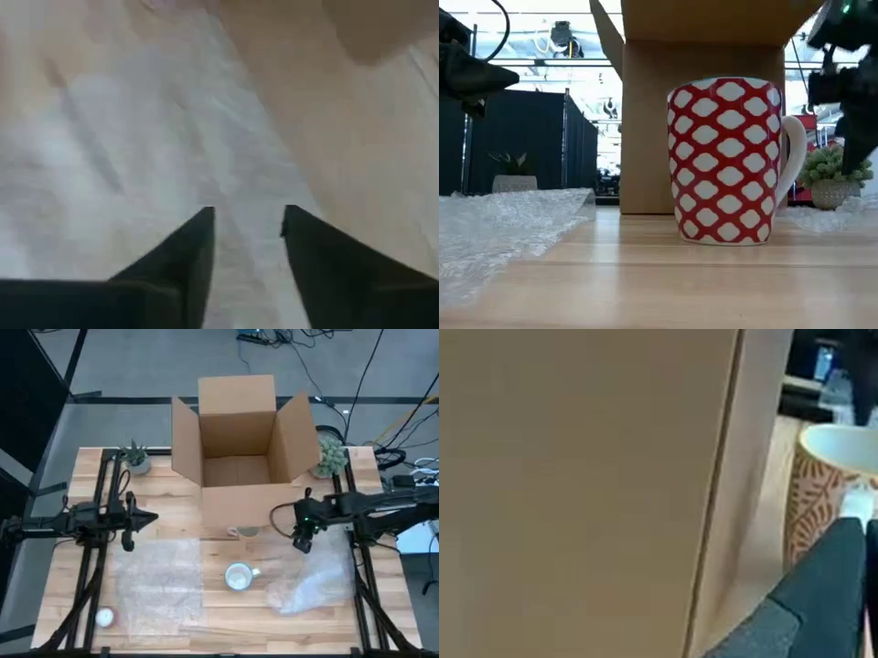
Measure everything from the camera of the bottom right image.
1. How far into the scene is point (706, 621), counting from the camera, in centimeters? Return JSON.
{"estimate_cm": 29.7}
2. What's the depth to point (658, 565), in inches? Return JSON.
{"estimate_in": 9.8}
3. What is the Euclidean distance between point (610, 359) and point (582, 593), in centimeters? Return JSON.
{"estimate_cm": 9.4}
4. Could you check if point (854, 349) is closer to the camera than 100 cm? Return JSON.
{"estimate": true}
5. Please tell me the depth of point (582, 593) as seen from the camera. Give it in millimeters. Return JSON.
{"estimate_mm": 263}
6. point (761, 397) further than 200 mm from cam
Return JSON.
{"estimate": true}
